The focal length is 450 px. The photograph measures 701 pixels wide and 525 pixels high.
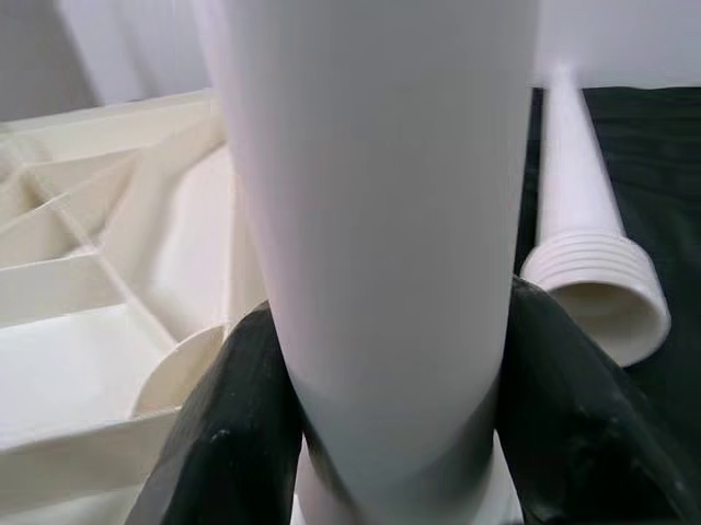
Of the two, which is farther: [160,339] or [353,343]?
[160,339]

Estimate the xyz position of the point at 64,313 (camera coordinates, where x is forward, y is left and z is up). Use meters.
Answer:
(0.225, 0.147, -0.029)

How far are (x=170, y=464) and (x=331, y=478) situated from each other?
25 millimetres

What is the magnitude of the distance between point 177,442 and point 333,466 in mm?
23

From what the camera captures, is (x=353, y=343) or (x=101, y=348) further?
(x=101, y=348)

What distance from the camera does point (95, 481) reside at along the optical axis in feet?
0.43

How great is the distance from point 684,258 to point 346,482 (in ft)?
0.78

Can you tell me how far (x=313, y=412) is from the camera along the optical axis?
6.4cm

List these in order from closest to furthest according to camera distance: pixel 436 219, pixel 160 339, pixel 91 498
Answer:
pixel 436 219, pixel 91 498, pixel 160 339

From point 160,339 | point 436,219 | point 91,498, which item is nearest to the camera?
point 436,219

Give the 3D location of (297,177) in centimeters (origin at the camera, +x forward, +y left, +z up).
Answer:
(4.9, 0.6, 0.9)

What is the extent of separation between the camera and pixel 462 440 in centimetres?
6.4

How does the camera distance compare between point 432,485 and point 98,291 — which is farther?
point 98,291

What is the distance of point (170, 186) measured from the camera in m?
0.34

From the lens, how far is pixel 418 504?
0.07 m

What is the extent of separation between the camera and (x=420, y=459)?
63 mm

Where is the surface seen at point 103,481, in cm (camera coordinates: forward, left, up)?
(13.1, 7.3, -6.7)

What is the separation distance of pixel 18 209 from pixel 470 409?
355 mm

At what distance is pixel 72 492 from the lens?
0.427 ft

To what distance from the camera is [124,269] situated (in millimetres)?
232

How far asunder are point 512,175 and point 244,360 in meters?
0.04

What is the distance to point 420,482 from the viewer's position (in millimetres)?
65

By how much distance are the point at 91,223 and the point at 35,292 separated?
7.3 cm
